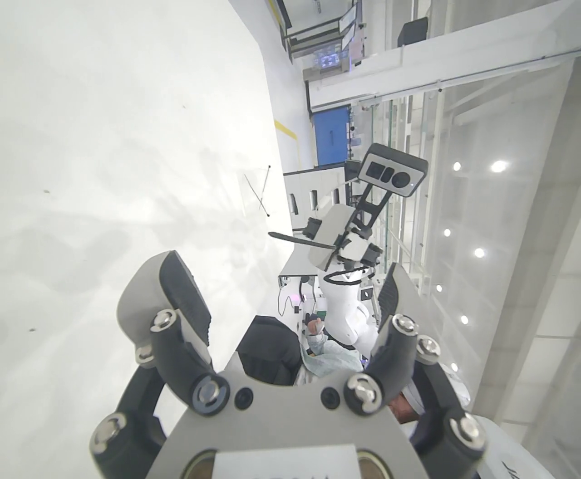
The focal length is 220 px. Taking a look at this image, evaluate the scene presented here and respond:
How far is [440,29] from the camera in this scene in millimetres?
3045

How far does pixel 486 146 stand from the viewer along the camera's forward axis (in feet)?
10.307

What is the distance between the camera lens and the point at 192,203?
27.1cm

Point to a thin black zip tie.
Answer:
[299, 241]

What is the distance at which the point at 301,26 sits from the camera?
2.595m

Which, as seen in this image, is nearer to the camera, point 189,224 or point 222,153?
point 189,224

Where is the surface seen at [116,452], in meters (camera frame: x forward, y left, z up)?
(0.058, 0.051, -0.059)

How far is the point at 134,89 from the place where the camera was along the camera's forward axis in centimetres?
19.9

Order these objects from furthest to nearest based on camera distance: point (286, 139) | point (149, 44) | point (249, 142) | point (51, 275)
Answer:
point (286, 139), point (249, 142), point (149, 44), point (51, 275)

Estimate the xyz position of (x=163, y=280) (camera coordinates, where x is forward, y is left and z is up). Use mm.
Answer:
(81, 50, -11)

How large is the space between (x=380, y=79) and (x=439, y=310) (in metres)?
4.788

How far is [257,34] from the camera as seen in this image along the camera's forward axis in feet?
6.155

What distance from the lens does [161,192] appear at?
0.225 m

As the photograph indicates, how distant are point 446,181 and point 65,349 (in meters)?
5.347

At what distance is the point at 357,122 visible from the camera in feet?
14.170

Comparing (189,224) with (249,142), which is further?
(249,142)

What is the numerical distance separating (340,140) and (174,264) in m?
4.535

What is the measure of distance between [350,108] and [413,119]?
155.2 centimetres
